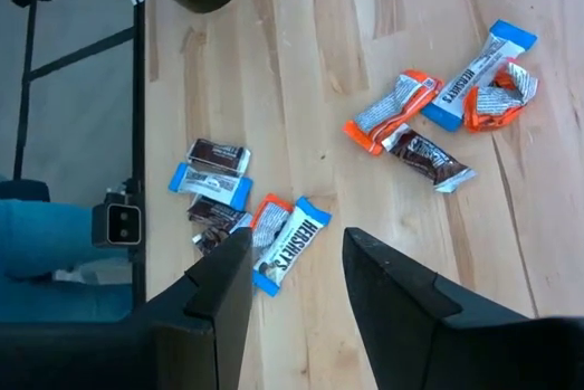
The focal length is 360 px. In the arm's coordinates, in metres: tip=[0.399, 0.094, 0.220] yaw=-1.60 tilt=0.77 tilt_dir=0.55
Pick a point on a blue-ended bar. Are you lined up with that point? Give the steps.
Blue-ended bar: at (286, 244)
Going straight down, the gripper lands at: (411, 270)
Offset right in the picture: about -0.102 m
Offset up in the picture: about 0.025 m
Picture right, in the arm's axes = (cos(yaw), sin(yaw)) = (cos(-1.60), sin(-1.60)) = (-0.029, -1.000)
Picture up, in the arm's axes = (-sin(yaw), cos(yaw)) = (1.000, -0.029)
Move = offset right * picture right + offset up * picture up = -0.102 * (-0.029, -1.000) + 0.025 * (1.000, -0.029) = (0.028, 0.101) m
Goal = tip + move = (0.399, 0.094) + (0.028, 0.101) = (0.427, 0.195) m
Length of the move = sqrt(0.028^2 + 0.101^2) = 0.105 m
Lined up (within 0.02 m)? 0.105 >= 0.02, so no
